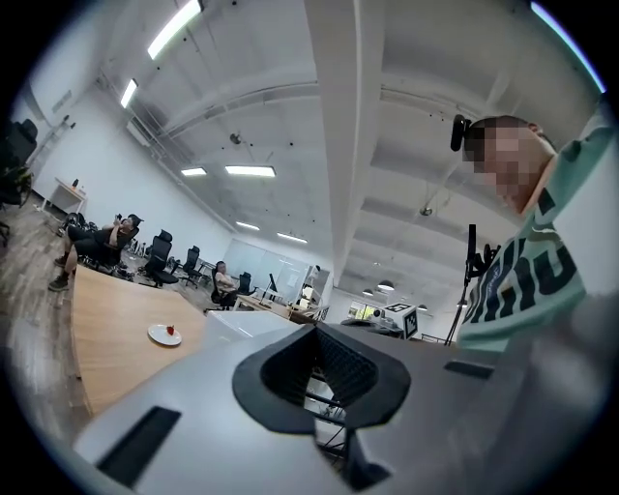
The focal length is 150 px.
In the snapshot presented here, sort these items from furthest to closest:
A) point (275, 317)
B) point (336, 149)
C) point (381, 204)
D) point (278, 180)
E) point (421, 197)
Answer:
point (278, 180) > point (381, 204) > point (421, 197) > point (336, 149) > point (275, 317)

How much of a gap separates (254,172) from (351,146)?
218.1 cm

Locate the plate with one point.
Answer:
(160, 336)

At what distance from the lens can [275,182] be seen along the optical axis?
394.1cm

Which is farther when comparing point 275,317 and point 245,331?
point 275,317

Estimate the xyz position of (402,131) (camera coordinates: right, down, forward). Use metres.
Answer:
(1.333, -1.726, 1.585)

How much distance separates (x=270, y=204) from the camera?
5.30 metres

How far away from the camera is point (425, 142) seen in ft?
5.15

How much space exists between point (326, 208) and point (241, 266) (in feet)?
14.39

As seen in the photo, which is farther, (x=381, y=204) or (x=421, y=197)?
(x=381, y=204)

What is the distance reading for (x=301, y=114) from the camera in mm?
1914

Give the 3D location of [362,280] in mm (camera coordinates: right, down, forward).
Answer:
(2337, 1532, 6498)

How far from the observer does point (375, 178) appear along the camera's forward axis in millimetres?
2680

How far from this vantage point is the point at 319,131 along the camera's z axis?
7.018 ft

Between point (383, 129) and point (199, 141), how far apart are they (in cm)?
453.2

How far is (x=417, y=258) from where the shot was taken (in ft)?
14.94

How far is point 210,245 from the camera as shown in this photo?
5.70m

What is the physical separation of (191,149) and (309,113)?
4039mm
